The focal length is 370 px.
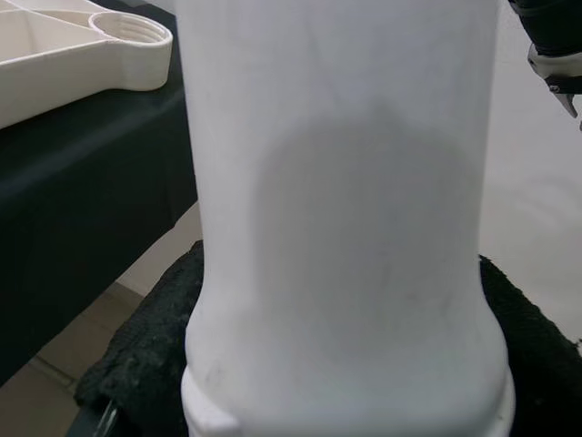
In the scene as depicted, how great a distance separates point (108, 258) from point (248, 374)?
0.249 meters

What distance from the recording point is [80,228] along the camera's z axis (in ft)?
0.775

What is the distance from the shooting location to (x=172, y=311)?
65 mm

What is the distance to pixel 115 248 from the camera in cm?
27.3

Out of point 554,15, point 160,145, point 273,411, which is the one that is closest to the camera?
point 273,411

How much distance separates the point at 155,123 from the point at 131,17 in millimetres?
89

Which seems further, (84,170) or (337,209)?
(84,170)

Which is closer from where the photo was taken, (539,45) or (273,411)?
(273,411)

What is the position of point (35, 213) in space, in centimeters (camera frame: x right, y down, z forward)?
(-14.2, -0.2, 20.1)

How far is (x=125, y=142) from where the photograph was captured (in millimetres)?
253

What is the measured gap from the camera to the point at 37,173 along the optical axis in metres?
0.200

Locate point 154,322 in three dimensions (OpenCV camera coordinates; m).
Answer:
(-0.024, 0.018, 0.063)

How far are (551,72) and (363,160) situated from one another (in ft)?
0.714

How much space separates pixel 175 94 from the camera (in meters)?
0.298

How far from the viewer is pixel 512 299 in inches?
2.68

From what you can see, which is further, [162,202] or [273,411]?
[162,202]

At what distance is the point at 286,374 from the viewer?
0.183ft

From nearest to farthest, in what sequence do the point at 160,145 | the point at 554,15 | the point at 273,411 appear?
1. the point at 273,411
2. the point at 554,15
3. the point at 160,145

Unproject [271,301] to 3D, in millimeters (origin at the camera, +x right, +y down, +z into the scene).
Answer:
(-4, 13, 59)

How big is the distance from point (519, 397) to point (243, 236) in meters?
0.054

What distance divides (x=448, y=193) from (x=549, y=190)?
483 millimetres

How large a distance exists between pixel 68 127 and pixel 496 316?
0.253m

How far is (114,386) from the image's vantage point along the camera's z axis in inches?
2.15
